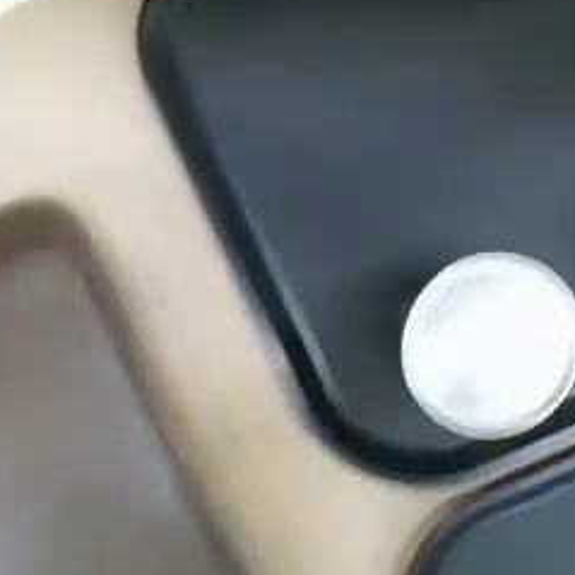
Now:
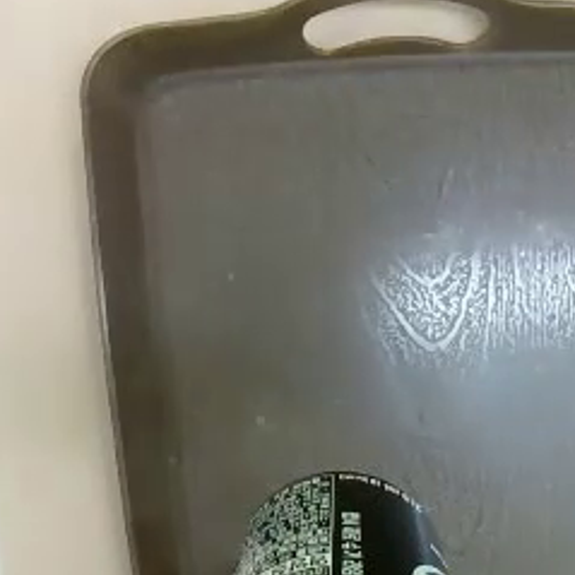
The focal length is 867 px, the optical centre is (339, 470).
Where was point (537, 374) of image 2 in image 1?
out of view
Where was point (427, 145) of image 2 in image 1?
out of view
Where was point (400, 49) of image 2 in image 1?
out of view
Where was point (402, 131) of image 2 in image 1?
out of view
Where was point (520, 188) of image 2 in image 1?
out of view
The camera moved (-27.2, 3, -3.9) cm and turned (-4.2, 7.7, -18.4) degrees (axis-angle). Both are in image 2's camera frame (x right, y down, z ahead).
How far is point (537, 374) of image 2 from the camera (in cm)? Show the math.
Same point in image 1: out of view, so can't triangulate
Depth by eye ≈ 41.0 cm
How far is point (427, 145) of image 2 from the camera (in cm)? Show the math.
Same point in image 1: out of view, so can't triangulate
Depth by eye ≈ 38.0 cm
